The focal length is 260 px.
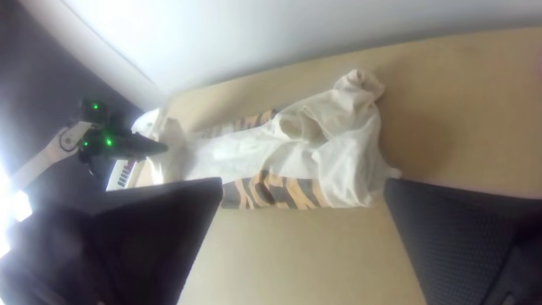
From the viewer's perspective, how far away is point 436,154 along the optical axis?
286mm

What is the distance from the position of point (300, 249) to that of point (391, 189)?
0.919 feet

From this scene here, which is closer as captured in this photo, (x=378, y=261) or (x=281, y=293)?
(x=378, y=261)

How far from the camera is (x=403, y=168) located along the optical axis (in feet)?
1.015

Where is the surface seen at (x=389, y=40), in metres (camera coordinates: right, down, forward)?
(0.272, -0.257, 0.518)

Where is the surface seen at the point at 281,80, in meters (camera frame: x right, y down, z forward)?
(0.021, -0.156, 0.555)

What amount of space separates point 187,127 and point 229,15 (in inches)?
13.12

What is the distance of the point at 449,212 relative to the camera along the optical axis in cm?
6.0

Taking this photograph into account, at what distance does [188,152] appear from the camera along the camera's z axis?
61.5 cm

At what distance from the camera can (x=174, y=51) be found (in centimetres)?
87.7

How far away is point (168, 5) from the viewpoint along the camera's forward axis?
0.652 m

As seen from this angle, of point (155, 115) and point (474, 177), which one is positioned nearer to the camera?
point (474, 177)

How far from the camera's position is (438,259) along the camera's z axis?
0.065 meters

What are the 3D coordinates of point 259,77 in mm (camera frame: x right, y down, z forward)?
(-31, -182, 616)

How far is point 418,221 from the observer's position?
7.8cm

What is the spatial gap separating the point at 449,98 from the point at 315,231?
0.270 meters

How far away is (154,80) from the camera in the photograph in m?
1.167

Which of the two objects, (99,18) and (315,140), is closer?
(315,140)

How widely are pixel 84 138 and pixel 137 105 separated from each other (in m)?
1.322

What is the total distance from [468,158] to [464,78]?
5.11 inches

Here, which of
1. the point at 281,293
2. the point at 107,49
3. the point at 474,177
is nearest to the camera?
the point at 474,177

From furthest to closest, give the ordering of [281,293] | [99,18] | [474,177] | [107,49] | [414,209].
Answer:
1. [107,49]
2. [99,18]
3. [281,293]
4. [474,177]
5. [414,209]

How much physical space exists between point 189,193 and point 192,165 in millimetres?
524
